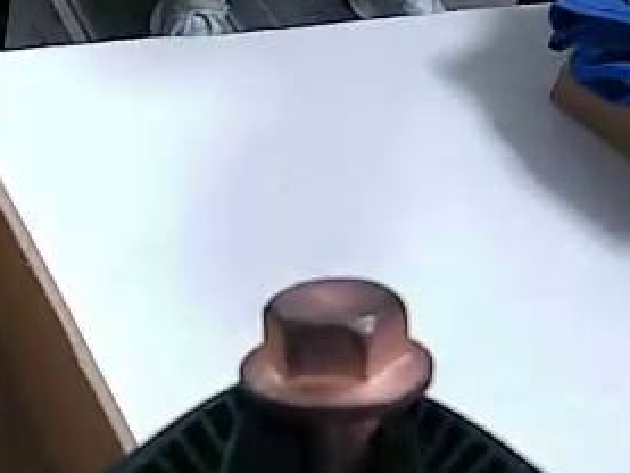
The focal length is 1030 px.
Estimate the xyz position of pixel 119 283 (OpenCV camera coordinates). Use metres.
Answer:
(-0.063, 0.015, 0.335)

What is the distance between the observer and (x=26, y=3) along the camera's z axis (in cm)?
134.3

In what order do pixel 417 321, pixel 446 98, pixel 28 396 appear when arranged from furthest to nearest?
1. pixel 446 98
2. pixel 417 321
3. pixel 28 396

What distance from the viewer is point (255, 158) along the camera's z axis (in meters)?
0.387

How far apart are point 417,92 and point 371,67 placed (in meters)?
0.022

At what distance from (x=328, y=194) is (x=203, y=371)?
94mm

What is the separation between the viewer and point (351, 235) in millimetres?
375

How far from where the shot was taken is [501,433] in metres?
0.337

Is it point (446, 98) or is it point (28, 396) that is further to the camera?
point (446, 98)

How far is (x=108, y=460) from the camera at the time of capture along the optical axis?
25.1 centimetres

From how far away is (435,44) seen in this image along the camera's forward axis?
46.3cm

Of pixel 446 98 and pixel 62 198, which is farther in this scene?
pixel 446 98

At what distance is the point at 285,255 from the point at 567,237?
0.389ft

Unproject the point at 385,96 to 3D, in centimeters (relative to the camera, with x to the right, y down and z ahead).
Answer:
(3.0, -5.9, 42.9)

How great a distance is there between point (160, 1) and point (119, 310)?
1098mm

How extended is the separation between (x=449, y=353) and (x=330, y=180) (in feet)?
0.271

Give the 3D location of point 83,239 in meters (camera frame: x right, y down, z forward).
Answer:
(-0.076, 0.001, 0.343)

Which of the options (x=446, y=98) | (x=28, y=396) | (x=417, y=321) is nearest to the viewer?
(x=28, y=396)

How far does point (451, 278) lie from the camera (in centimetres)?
37.4

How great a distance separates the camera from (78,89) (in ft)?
1.262

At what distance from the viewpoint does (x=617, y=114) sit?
0.438 meters

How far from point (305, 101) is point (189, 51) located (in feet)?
0.165

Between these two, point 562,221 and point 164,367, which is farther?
point 562,221
